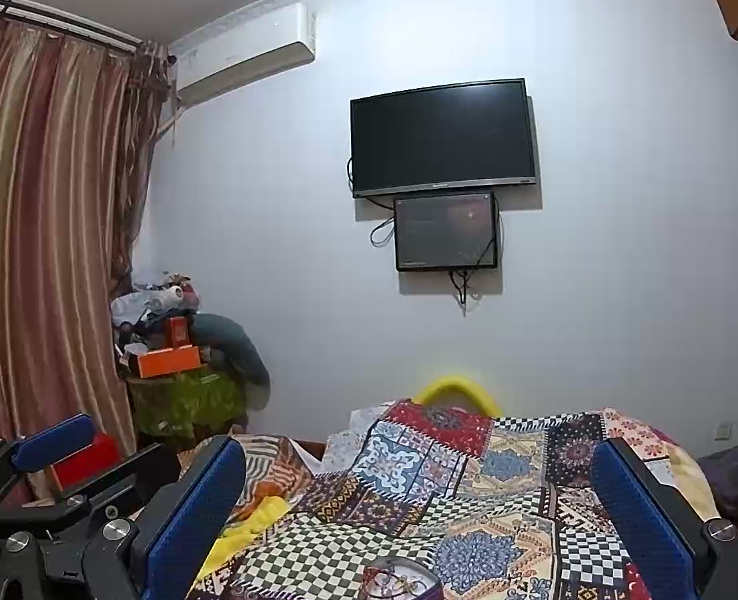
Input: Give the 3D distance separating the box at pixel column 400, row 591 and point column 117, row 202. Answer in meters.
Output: 2.27 m
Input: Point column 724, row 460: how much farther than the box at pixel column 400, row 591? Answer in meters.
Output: 0.70 m
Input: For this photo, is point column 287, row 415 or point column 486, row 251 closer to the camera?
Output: point column 486, row 251
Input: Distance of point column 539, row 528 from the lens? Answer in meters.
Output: 0.49 m
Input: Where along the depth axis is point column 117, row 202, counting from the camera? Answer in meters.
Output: 1.93 m
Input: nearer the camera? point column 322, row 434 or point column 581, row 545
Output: point column 581, row 545
